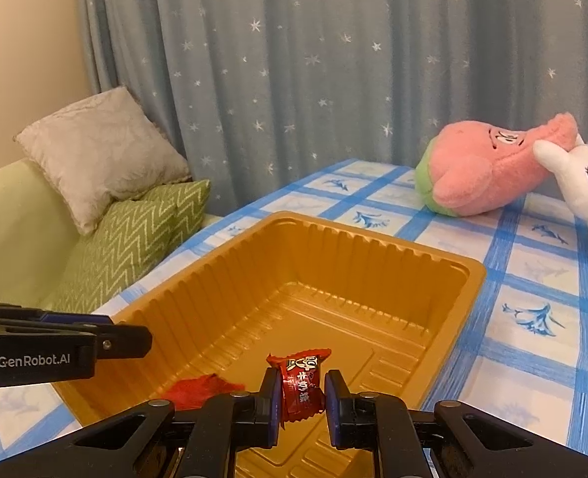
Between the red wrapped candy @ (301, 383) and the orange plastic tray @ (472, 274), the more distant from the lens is the orange plastic tray.
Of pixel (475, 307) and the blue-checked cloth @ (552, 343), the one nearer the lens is the blue-checked cloth @ (552, 343).
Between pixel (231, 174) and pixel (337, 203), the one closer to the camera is pixel (337, 203).
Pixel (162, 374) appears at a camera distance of 10.6 inches.
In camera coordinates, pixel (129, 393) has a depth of 9.7 inches.
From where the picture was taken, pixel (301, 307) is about 13.6 inches away.
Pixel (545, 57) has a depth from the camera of 18.0 inches.
